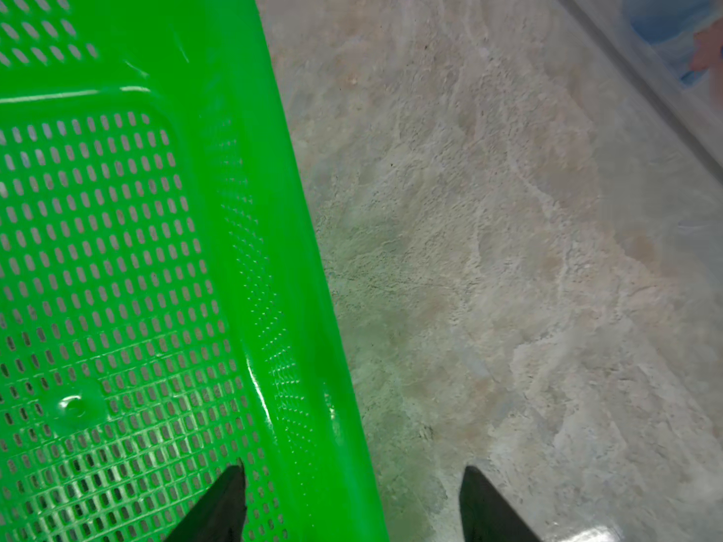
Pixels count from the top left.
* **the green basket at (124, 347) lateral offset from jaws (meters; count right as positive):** -0.13
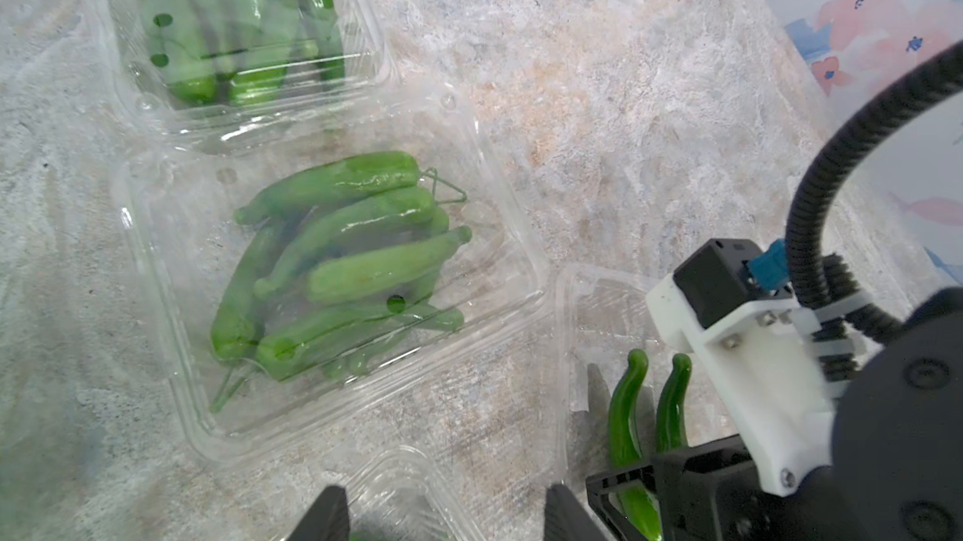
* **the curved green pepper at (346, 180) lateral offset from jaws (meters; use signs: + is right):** -0.05
